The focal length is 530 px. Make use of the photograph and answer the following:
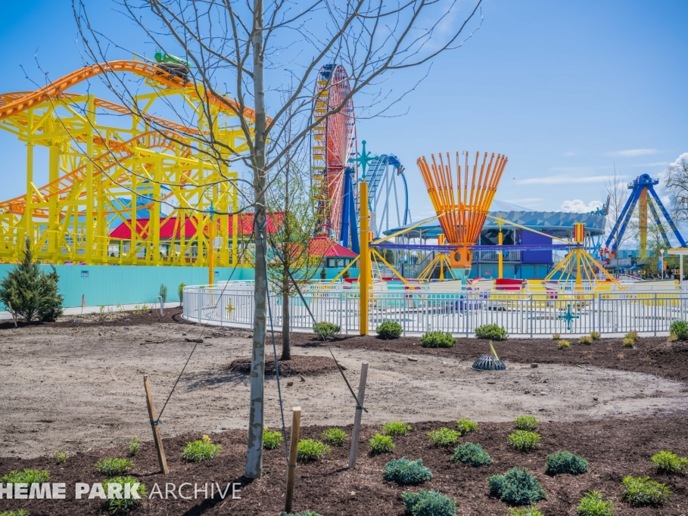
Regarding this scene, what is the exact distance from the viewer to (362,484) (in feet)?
13.0

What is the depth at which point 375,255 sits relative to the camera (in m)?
28.5

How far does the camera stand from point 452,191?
23953mm

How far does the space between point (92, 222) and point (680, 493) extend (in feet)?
90.9

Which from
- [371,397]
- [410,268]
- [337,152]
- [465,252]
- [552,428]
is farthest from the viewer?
[410,268]

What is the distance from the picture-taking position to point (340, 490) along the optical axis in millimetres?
3865

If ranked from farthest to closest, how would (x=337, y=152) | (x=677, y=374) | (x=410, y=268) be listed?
(x=410, y=268) → (x=337, y=152) → (x=677, y=374)

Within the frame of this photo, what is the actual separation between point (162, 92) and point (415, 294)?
14.7m

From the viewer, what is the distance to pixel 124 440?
512cm

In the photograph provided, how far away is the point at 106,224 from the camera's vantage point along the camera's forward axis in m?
33.5

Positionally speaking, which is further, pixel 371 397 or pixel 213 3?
pixel 371 397

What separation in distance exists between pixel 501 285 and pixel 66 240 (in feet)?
87.9

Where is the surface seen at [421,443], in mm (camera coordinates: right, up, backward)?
(726, -1750, -4961)

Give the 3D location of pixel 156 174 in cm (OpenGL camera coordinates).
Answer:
(-1015, 452, -2827)

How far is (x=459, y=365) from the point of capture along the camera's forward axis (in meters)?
9.58

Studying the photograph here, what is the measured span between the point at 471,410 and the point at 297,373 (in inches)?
122

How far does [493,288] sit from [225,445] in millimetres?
19001

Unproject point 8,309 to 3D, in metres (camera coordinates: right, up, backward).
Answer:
(-10.43, -1.59, -16.19)

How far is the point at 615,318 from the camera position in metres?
13.1

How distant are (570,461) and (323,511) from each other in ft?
6.67

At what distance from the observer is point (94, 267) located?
73.6 ft

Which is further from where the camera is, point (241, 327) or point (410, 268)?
point (410, 268)
